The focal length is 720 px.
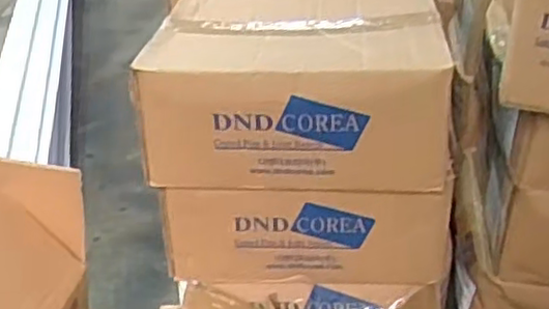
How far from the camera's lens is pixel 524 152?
0.753 meters

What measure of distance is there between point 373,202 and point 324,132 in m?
0.107

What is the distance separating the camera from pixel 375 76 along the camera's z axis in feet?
2.167

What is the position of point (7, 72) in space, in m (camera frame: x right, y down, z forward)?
(-0.534, -0.165, 1.429)

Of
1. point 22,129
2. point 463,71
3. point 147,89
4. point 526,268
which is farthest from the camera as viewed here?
point 22,129

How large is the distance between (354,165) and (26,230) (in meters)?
0.369

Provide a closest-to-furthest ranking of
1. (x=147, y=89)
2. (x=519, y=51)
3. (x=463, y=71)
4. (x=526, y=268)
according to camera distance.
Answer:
(x=519, y=51) → (x=147, y=89) → (x=526, y=268) → (x=463, y=71)

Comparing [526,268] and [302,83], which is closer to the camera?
[302,83]

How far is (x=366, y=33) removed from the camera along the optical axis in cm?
77.8

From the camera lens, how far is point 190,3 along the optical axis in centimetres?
88.9

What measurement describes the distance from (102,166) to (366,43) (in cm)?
93.5

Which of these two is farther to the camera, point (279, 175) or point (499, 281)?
point (499, 281)

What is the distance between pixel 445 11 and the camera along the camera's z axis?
4.006ft

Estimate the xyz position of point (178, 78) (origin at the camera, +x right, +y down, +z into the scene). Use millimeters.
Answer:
(-93, -74, 697)

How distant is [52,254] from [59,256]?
0.034 ft

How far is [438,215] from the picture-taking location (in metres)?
0.768

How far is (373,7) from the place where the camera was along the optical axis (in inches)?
33.09

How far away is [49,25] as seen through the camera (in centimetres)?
166.7

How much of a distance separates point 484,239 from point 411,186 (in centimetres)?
18.8

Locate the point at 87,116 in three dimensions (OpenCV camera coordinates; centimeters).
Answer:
(-44.0, -8.9, 168.8)

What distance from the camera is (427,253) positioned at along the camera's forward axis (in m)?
0.808

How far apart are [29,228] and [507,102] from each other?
518 mm

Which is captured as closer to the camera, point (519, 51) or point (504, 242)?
point (519, 51)
